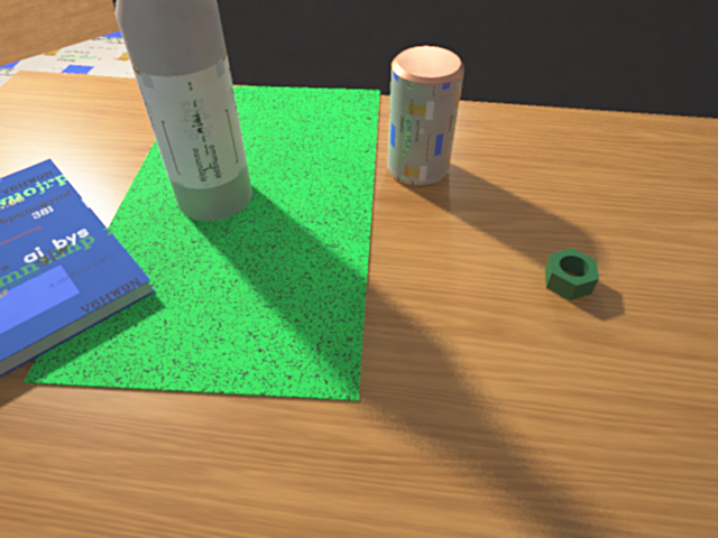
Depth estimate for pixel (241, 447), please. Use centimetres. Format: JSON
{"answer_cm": 37.5}
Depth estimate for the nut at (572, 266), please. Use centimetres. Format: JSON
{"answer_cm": 47.8}
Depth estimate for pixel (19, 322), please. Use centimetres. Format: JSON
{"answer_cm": 42.5}
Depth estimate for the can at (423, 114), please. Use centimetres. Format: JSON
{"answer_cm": 49.9}
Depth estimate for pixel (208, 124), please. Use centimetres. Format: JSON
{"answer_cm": 45.5}
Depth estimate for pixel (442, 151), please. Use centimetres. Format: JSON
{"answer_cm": 53.6}
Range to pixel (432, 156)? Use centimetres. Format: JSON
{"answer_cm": 53.4}
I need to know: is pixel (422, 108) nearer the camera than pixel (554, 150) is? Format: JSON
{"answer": true}
